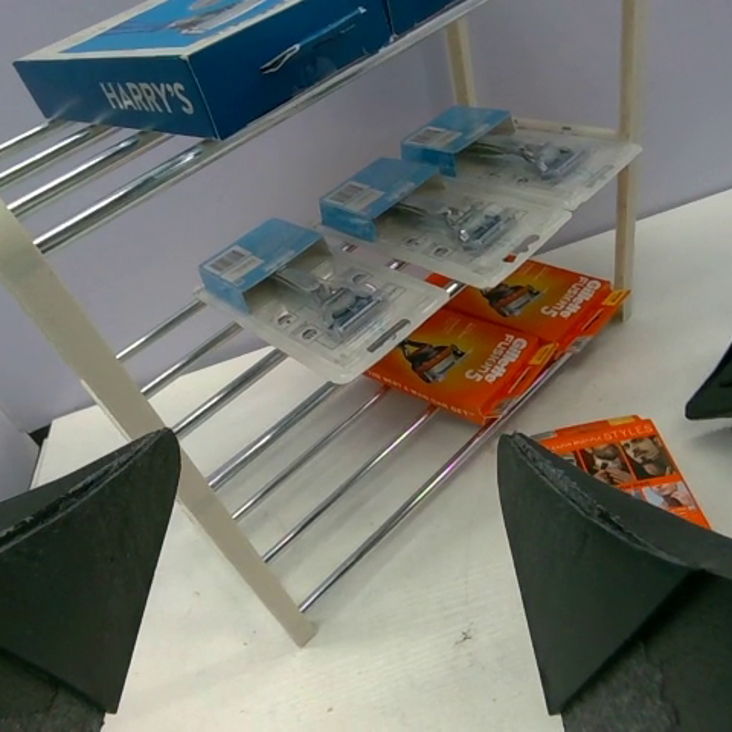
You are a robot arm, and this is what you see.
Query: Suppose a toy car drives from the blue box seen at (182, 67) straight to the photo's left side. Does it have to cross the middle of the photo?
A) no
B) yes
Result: A
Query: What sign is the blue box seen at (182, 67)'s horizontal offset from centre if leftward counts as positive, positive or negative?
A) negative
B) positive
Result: B
